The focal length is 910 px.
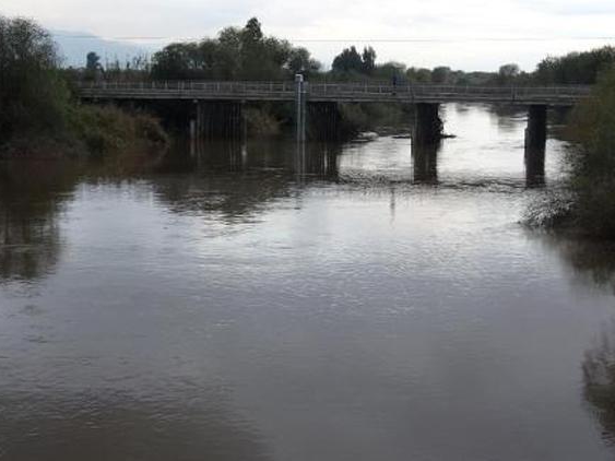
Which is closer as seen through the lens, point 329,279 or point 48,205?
point 329,279

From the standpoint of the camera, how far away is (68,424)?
12.0m

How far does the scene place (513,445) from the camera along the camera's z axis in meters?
11.5

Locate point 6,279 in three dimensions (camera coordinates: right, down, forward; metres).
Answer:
(-6.64, 1.07, 20.17)

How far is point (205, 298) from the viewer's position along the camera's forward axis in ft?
60.5

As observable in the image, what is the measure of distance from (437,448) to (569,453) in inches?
65.0

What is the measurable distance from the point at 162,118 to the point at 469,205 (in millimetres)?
48825

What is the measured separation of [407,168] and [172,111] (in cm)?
3441

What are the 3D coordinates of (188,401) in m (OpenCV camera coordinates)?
(-1.68, 2.42, 12.87)

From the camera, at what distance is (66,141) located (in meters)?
54.6

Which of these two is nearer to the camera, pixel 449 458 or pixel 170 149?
pixel 449 458

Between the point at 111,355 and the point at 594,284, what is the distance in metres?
11.5

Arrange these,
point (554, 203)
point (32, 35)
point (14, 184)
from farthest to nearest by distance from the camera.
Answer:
point (32, 35), point (14, 184), point (554, 203)

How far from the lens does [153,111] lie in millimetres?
77357

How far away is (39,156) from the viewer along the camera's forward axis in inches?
2026

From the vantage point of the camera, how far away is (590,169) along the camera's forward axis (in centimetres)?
2682

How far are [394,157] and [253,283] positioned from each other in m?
40.0

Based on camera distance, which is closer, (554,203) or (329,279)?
(329,279)

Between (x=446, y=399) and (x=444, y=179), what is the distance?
3170cm

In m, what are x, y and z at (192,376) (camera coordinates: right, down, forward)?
(-1.74, 2.22, 13.85)

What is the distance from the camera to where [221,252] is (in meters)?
23.3

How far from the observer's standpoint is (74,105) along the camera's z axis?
62403 mm

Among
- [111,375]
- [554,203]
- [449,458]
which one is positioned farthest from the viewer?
[554,203]
